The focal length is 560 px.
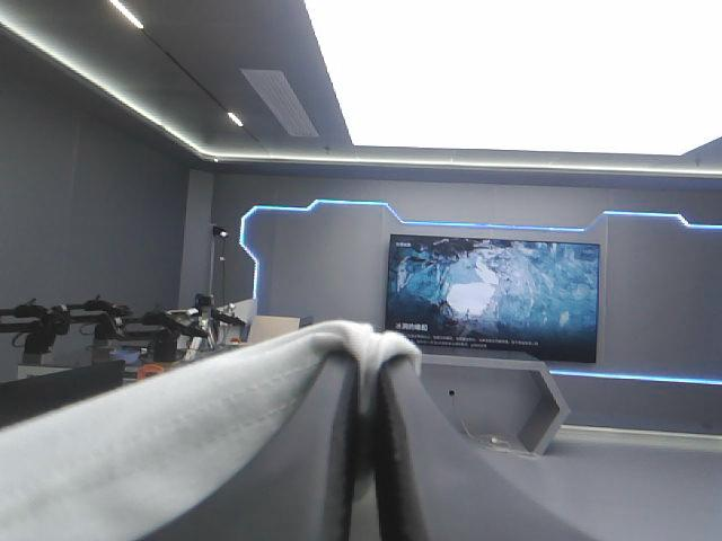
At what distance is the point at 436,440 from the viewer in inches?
3.28

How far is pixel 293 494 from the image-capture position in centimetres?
6.8

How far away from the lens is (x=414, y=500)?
0.07 meters

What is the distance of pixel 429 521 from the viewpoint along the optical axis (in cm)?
6.2

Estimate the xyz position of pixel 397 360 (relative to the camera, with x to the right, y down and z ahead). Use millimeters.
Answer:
(8, 24, 113)

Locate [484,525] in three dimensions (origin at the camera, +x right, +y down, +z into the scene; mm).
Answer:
(14, 31, 62)

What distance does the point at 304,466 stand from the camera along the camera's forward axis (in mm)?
76

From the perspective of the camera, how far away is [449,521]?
0.06 m

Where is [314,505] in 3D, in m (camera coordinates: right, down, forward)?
(-0.005, 0.031, 0.065)

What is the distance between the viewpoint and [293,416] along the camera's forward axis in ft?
0.30

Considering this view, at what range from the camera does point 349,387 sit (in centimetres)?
10.1

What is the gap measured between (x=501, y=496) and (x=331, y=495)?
0.02m

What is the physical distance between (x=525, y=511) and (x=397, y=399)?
0.03 meters

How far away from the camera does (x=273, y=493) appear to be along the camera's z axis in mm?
69
